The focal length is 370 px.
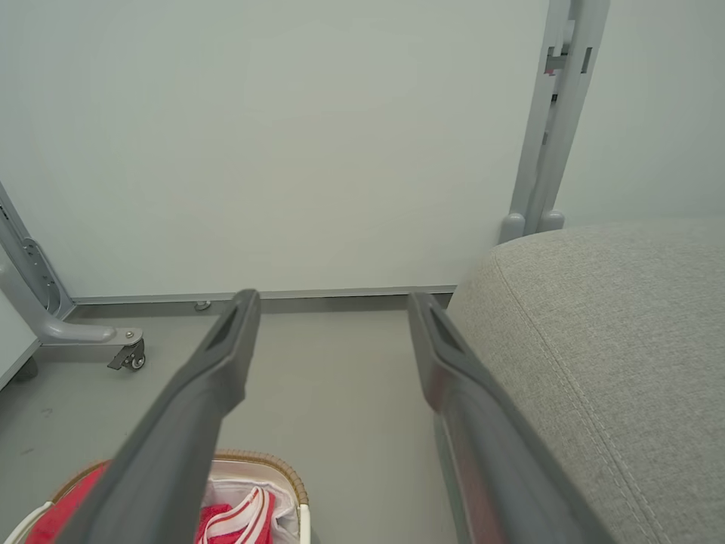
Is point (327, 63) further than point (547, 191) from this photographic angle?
No

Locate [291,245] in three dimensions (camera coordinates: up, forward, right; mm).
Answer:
(52, 728, -140)

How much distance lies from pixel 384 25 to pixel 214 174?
363mm

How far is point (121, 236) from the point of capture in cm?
69.9

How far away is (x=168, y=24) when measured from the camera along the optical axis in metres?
0.507

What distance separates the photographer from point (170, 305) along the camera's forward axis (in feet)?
2.903

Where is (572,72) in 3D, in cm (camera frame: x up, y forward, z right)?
(29.9, 58.3, 31.4)

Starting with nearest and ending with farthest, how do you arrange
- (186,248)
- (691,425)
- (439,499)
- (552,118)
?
(691,425) < (439,499) < (552,118) < (186,248)

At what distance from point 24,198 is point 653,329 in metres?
0.960

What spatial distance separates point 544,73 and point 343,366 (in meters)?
0.590

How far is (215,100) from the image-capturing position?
57.2 cm

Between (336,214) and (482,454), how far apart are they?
64.8cm

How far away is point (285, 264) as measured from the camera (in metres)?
0.752

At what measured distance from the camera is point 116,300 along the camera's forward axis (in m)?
0.792

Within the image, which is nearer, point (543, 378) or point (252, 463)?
point (543, 378)

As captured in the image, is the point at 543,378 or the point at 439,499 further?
the point at 439,499

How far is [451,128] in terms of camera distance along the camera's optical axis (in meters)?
0.619

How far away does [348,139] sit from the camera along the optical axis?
0.620m

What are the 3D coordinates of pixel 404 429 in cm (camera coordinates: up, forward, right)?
(-25.5, 60.8, 6.7)

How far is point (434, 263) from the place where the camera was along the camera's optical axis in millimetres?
764

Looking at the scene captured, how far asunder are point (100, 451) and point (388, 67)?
0.776 m

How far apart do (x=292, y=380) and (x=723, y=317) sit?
1.932ft

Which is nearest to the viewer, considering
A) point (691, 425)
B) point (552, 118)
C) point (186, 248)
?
point (691, 425)
